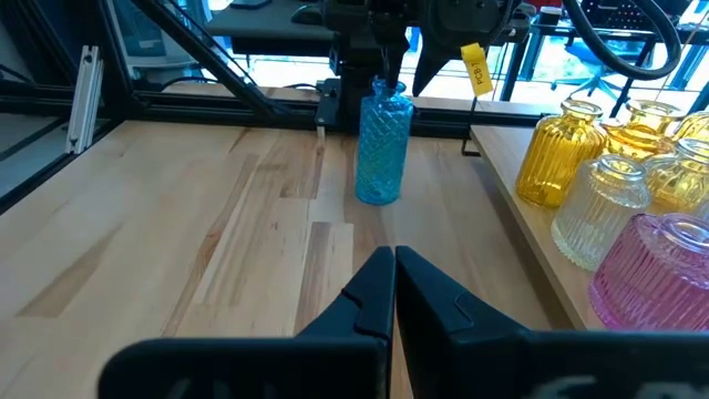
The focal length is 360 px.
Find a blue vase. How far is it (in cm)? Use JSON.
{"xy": [388, 106], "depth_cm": 35.5}
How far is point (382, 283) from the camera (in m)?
0.077
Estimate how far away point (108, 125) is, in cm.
53.1
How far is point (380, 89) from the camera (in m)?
0.361
